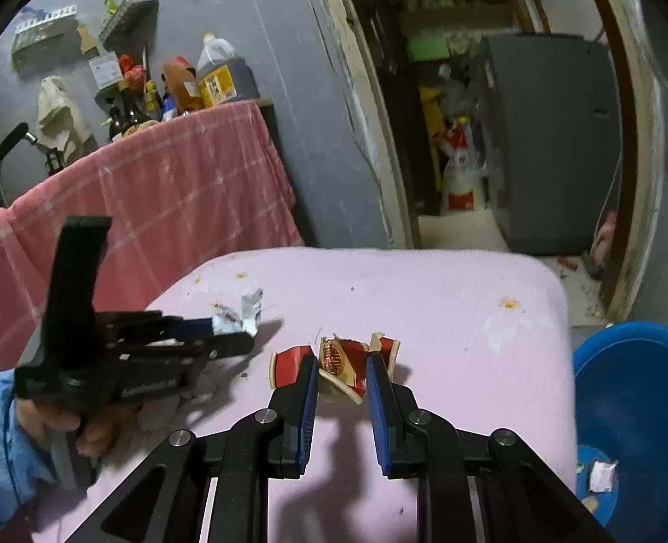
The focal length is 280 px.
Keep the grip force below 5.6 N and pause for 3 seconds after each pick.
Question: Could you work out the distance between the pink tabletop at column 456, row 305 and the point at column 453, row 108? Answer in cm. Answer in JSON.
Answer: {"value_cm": 151.1}

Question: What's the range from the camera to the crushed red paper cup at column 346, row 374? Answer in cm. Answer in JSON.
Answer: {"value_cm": 12.0}

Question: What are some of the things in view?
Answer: There are crumpled wrappers, black grippers, cloth-covered surfaces, bottles, a bucket and a doorway.

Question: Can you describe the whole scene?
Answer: A black gripper reaches towards a crumpled red and gold wrapper on a pale pink surface, while a hand holds another gripper on the left. Behind them are bottles on a surface draped with pink cloth, and a doorway opens onto a cluttered room. A blue container with some scraps inside stands on the right.

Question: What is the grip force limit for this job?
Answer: Below 5.6 N

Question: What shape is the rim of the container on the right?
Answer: Rounded, curved

